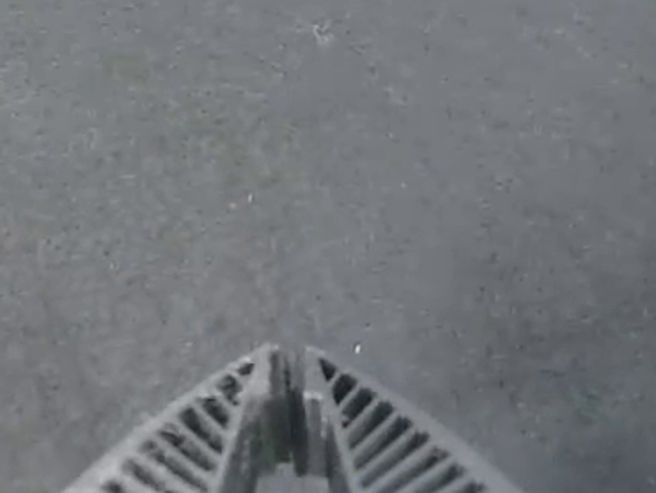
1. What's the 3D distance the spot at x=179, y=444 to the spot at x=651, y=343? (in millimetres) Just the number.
107
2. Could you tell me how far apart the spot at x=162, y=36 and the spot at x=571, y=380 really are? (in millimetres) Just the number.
142
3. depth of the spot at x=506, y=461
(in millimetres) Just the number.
167
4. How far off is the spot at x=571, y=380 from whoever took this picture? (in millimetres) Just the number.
169
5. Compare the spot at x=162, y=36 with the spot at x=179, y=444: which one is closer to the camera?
spot at x=179, y=444
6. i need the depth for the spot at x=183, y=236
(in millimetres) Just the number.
203
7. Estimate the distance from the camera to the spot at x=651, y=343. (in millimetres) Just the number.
168
